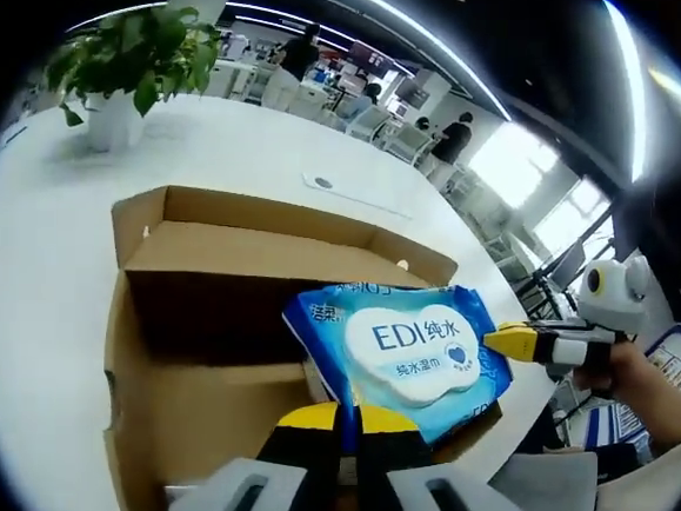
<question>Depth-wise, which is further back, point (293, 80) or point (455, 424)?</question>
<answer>point (293, 80)</answer>
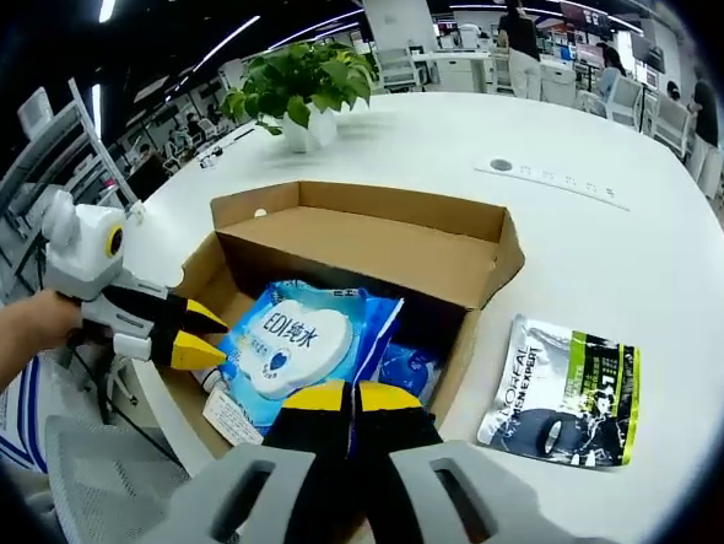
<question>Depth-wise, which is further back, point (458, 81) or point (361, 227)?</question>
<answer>point (458, 81)</answer>
